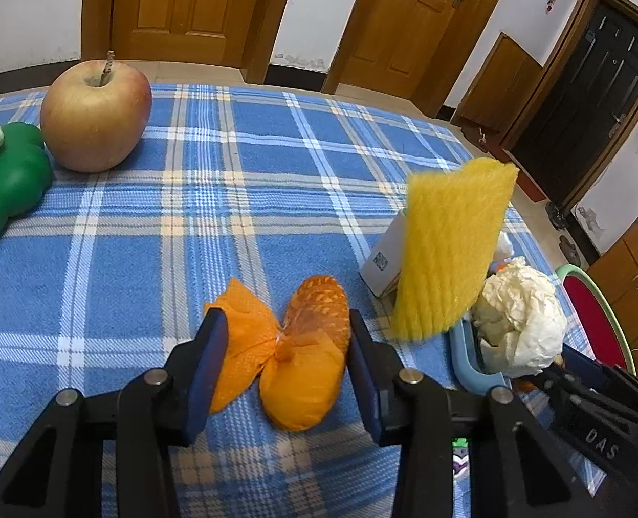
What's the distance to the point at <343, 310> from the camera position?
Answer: Approx. 4.9 inches
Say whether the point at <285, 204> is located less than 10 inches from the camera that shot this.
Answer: Yes
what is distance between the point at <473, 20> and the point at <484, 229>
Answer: Approx. 89.7 inches
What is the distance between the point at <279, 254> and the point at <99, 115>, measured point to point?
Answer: Approx. 4.7 inches
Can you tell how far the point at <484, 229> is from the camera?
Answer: Approx. 5.0 inches
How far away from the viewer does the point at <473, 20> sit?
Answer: Approx. 57.6 inches
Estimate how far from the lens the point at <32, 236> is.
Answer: Approx. 4.3 inches
